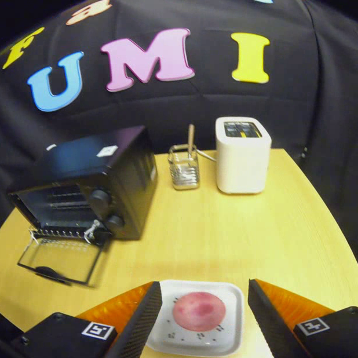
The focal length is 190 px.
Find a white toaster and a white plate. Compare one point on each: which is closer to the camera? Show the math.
White toaster: pixel (242, 155), depth ~ 38.7 cm
White plate: pixel (229, 338), depth ~ 21.5 cm
Comparison: 21.5 < 38.7
Closer: white plate
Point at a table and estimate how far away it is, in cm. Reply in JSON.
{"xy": [212, 233], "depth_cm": 38.5}
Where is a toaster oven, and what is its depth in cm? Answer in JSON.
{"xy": [84, 187], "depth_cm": 26.5}
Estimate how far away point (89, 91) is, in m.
0.53
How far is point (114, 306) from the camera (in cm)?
9.5
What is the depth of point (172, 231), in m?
0.40
